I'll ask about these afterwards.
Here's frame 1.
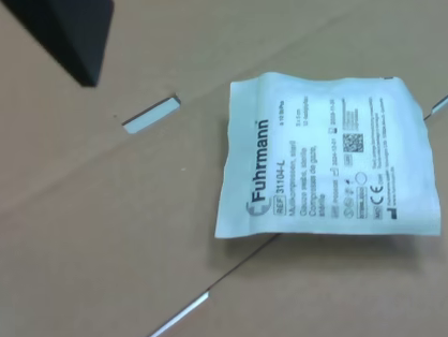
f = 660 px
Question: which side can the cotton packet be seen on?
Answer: right

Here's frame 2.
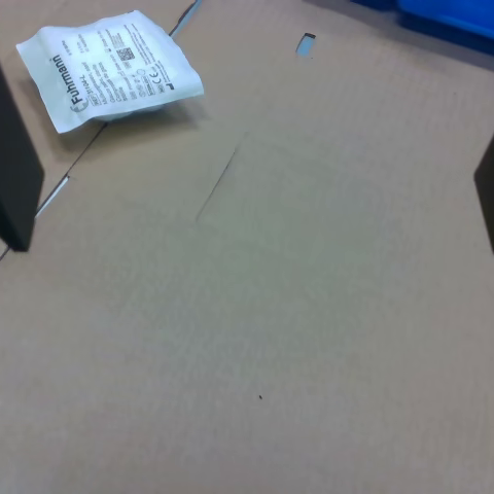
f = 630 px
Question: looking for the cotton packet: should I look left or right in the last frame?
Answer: left

